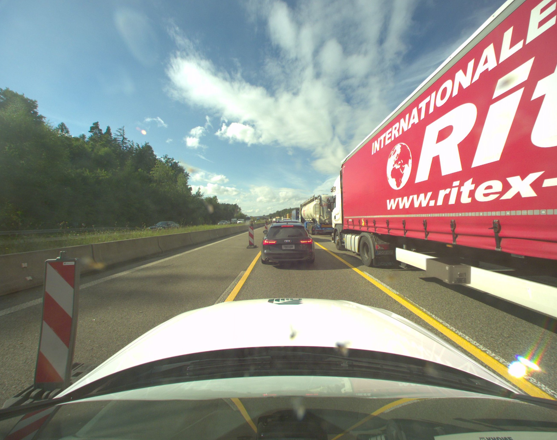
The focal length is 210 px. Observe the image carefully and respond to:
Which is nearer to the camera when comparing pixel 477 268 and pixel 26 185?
pixel 477 268

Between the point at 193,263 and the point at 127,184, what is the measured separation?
42333 millimetres

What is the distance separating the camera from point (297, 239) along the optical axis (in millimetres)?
6586

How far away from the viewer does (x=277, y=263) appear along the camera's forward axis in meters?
6.39

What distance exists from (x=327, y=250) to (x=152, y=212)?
152 feet

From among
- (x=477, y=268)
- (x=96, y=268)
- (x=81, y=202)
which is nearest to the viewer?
(x=477, y=268)

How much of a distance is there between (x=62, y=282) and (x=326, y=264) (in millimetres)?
7582

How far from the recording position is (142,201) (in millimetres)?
40601

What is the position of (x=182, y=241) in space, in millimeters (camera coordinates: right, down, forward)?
(-5775, 1278, 12756)

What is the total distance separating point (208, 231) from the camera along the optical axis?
17154 millimetres

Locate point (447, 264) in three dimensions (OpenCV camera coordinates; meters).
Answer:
(4.82, 1.25, 5.85)

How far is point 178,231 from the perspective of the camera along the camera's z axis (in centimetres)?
1339

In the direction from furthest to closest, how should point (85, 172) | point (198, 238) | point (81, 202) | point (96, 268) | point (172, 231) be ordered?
point (85, 172)
point (81, 202)
point (198, 238)
point (172, 231)
point (96, 268)

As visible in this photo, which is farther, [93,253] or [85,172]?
[85,172]

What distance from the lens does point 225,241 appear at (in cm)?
1543

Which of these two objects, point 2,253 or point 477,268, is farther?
point 2,253

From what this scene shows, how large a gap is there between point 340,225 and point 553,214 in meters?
7.97

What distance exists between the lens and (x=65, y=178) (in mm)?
27159

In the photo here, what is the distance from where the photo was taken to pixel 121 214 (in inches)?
1467

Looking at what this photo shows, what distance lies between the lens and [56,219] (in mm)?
25911

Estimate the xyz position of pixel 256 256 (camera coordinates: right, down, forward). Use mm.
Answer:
(-934, 1515, 8928)

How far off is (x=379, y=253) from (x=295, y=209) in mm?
42805

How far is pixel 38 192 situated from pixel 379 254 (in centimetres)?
3278
